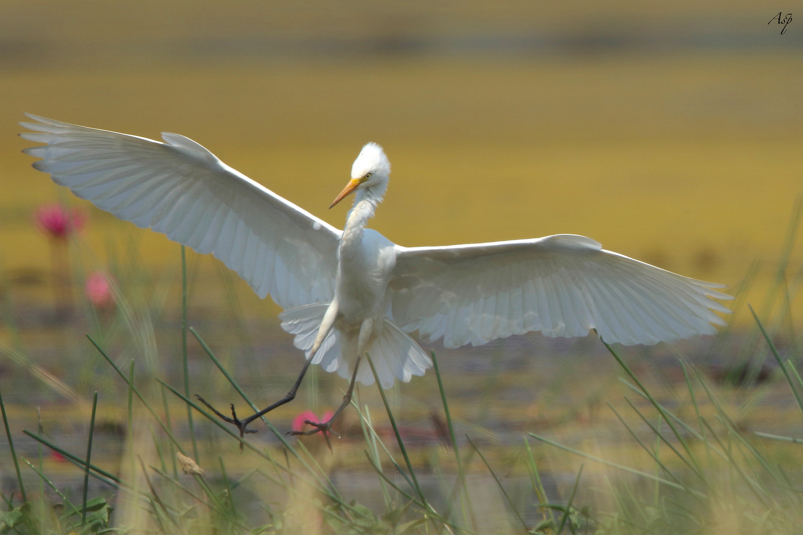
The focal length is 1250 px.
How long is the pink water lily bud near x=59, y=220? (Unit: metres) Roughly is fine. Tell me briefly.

I make the pink water lily bud near x=59, y=220 about 0.1 m.

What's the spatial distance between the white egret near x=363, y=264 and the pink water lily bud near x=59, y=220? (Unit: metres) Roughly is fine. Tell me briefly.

It's about 0.7 m.

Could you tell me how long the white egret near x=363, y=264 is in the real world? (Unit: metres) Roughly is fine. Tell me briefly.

It comes to about 1.0 m.

